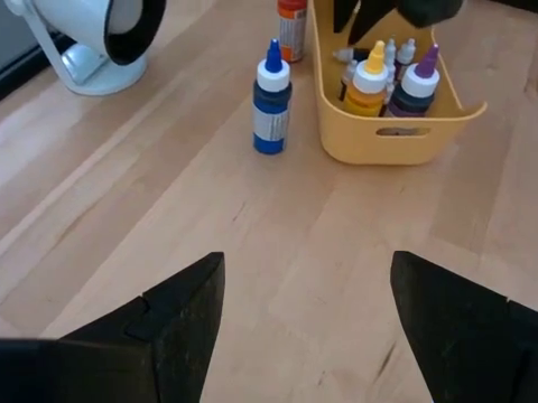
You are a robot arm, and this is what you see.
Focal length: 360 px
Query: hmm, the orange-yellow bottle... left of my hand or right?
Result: right
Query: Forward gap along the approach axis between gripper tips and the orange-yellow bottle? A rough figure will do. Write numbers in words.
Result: two hundred thirty-five millimetres
